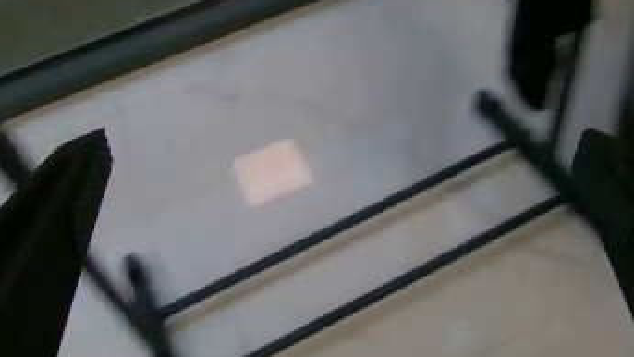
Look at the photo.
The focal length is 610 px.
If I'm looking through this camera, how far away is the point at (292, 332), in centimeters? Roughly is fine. Approximately 92 cm.
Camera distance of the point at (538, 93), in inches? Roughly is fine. Looks like 29 in.
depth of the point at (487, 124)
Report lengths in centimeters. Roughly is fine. Somewhere near 115 cm.
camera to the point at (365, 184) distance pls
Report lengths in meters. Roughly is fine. I'd estimate 1.09 m.
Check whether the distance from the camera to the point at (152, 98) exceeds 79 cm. yes
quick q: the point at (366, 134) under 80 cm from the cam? no
